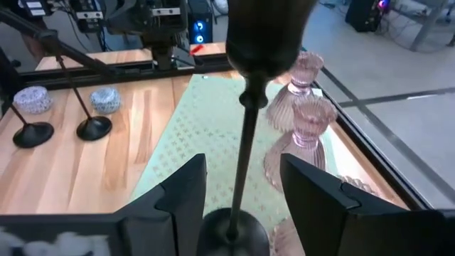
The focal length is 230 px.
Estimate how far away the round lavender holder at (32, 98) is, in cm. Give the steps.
Physical span ~ 6.3 cm
Edge pixels: (26, 88), (39, 113)
Span in pixels = sqrt((39 - 26)**2 + (113 - 88)**2) = 28 px
Distance from the camera = focal length * physical span / span in pixels = 230 * 6.3 / 28 = 51.8 cm
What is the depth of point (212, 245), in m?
0.185
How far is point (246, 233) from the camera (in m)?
0.193
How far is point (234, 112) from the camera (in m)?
0.332
